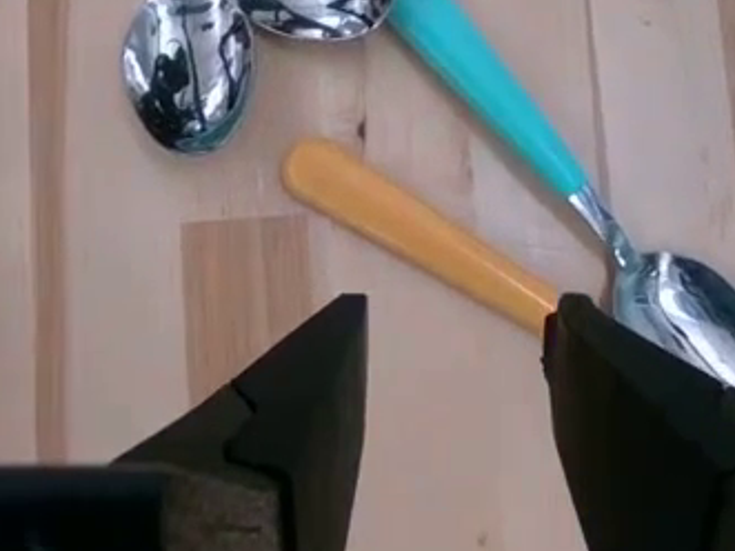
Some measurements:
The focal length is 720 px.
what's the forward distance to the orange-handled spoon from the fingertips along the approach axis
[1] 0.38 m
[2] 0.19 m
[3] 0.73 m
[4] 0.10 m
4
